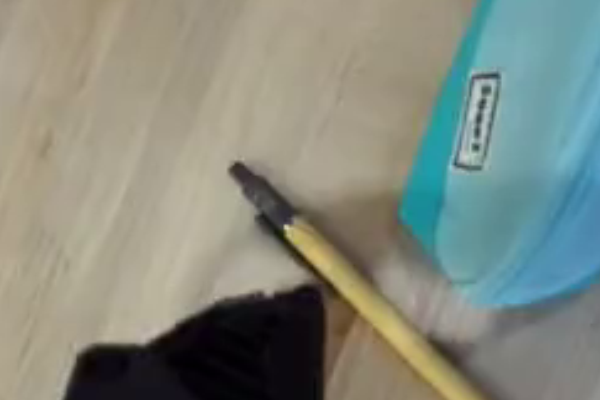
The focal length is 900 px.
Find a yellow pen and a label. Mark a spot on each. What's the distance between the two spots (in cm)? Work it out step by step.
Yellow pen: pixel (319, 255), depth ≈ 34.1 cm
Label: pixel (485, 90), depth ≈ 28.8 cm
Offset across the image ≈ 7.6 cm
Depth offset = 34.1 - 28.8 = 5.3 cm
Distance = √(offset across the image² + depth offset²) = √(7.6² + 5.3²) = 9.3 cm
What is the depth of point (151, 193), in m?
0.363
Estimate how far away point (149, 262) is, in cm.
36.1
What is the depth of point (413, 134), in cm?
34.7
